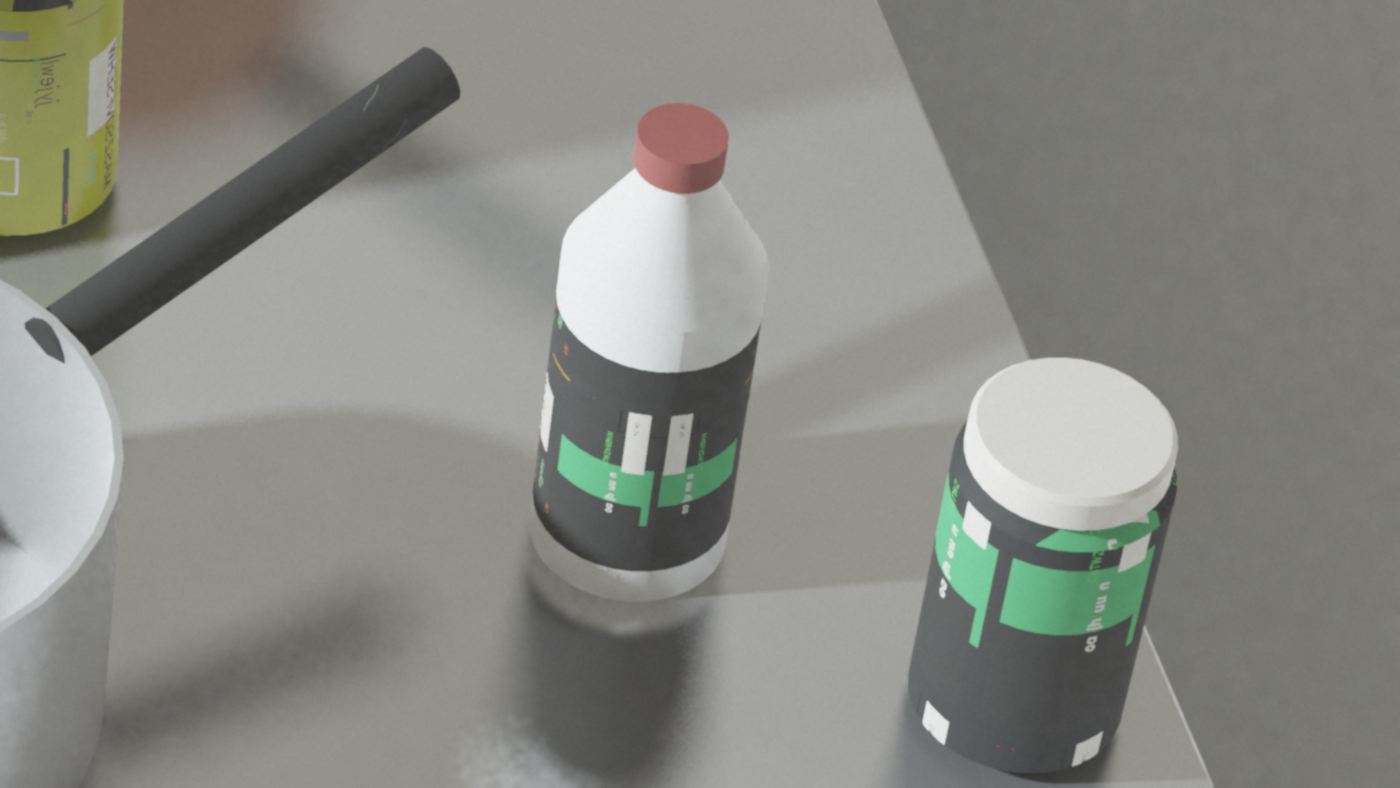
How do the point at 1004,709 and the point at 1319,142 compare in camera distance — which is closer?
the point at 1004,709

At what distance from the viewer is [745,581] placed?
1752 millimetres

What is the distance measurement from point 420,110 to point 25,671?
25.6cm

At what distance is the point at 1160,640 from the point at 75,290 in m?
0.959

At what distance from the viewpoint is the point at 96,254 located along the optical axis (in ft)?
6.023

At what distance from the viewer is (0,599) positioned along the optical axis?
1.703 meters

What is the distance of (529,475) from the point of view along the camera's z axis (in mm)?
1778

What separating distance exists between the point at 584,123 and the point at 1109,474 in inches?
14.55

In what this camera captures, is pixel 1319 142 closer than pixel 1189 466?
Yes

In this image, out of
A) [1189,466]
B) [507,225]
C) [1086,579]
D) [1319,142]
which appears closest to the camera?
[1086,579]

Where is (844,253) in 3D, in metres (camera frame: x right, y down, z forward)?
(0.054, -0.052, 1.880)

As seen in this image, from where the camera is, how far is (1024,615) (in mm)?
1642

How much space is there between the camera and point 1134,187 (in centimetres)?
246.5

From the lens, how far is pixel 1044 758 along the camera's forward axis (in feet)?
5.542

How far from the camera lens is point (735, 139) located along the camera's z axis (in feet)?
6.298

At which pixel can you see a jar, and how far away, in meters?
(1043, 565), 1.625 meters

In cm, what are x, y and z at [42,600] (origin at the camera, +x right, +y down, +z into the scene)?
(-20.2, 6.4, 155.3)

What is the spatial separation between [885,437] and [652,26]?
235 millimetres
